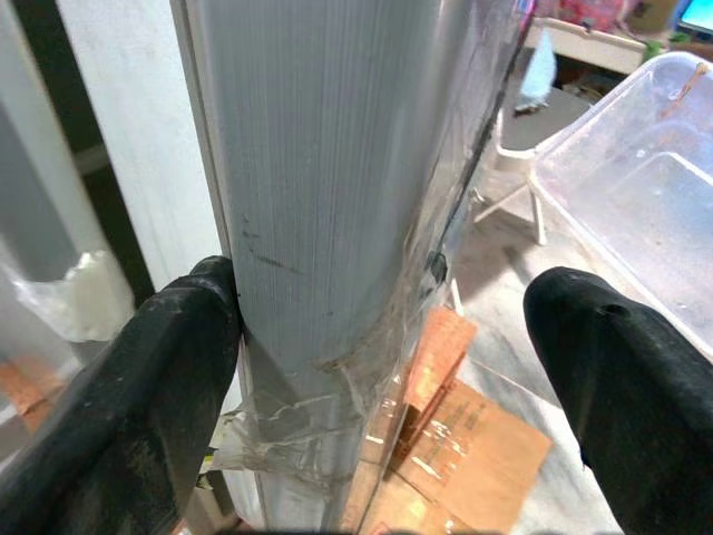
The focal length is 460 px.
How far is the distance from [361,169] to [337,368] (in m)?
0.045

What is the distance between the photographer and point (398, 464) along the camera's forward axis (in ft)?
2.708

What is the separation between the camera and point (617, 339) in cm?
7.1

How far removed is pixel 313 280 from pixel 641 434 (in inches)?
2.19

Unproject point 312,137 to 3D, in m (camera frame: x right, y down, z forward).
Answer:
(-0.006, -0.019, 0.064)

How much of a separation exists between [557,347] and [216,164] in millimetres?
68

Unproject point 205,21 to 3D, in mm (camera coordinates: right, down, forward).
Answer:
(-20, -33, 60)

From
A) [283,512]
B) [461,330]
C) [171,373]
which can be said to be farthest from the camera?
[461,330]

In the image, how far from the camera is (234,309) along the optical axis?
0.087 m

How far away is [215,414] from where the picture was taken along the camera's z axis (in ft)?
0.269

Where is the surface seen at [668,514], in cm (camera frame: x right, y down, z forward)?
(4.2, 3.3, 6.1)

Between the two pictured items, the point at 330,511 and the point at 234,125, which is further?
the point at 330,511

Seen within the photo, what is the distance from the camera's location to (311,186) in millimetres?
68

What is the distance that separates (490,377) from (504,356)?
6.9 cm

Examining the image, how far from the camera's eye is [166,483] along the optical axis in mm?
66

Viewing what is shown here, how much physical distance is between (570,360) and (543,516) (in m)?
0.885

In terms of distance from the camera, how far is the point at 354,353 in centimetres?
9.1

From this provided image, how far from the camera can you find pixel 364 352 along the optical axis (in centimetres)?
9.2

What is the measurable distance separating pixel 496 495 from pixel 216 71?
909 mm

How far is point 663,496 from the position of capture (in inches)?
2.43

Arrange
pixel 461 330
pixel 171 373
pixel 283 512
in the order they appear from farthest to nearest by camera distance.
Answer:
pixel 461 330 > pixel 283 512 > pixel 171 373

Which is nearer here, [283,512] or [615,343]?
[615,343]

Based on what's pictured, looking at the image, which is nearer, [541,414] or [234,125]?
[234,125]
